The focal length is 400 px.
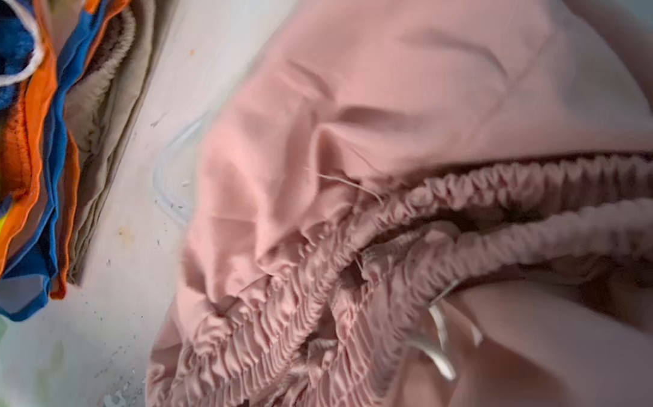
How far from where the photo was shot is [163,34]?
32.3cm

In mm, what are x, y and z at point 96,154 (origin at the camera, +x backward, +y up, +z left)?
(-335, 36, 187)

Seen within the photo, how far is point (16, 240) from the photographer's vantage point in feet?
0.977

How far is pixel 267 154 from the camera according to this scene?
0.627ft

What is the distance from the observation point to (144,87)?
1.086 feet

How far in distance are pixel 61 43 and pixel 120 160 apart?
0.305ft

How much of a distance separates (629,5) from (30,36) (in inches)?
13.62

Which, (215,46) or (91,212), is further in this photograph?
(91,212)

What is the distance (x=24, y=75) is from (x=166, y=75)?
0.088 metres

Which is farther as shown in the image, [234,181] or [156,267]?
[156,267]

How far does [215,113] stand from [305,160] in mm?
129

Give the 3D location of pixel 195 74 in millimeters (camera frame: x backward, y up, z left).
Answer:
(-304, 87, 95)

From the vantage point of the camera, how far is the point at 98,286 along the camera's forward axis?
0.336m

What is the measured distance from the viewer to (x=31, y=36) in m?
0.281

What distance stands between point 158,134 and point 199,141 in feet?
0.151

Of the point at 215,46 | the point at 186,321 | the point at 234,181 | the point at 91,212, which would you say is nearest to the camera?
the point at 234,181

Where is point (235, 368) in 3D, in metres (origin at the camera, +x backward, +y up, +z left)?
(-0.208, -0.082, 0.047)

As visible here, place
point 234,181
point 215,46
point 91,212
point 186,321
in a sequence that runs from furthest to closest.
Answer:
point 91,212 > point 215,46 > point 186,321 > point 234,181

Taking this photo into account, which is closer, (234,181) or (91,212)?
(234,181)

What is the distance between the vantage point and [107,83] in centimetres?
31.4

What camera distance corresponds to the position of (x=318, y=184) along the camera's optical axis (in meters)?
0.187

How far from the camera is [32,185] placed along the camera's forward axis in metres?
0.287
